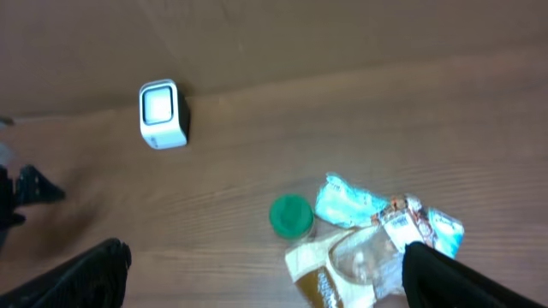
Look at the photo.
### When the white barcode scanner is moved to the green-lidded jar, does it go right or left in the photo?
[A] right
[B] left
[A] right

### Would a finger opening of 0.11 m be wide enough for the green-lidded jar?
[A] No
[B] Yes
[B] Yes

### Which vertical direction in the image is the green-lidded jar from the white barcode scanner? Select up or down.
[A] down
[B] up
[A] down

